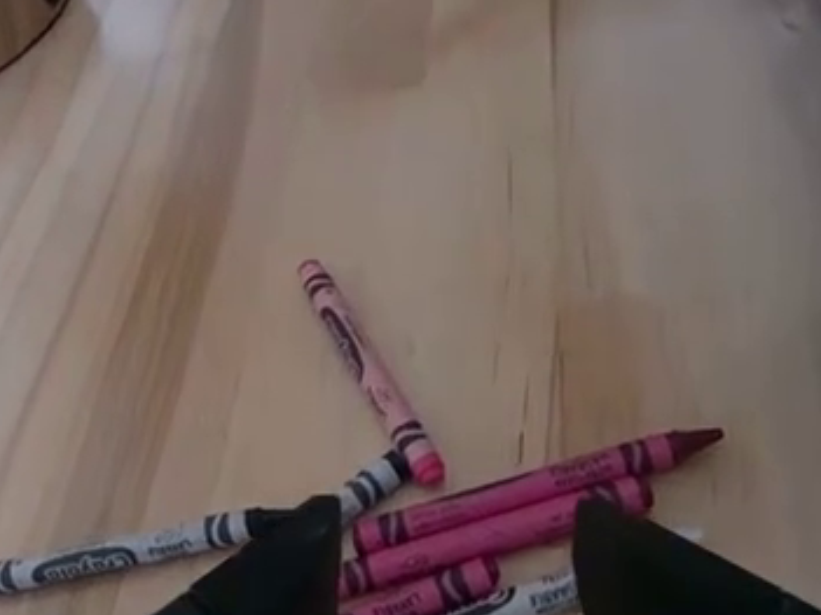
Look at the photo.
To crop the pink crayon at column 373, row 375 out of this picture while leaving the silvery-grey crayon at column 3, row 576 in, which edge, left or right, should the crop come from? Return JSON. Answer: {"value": "right"}
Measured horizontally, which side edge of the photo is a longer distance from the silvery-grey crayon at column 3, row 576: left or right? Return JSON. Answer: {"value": "right"}
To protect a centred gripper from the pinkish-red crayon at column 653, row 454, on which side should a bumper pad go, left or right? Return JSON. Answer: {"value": "right"}
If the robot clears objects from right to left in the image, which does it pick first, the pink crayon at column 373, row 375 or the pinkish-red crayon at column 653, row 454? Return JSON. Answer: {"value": "the pinkish-red crayon"}
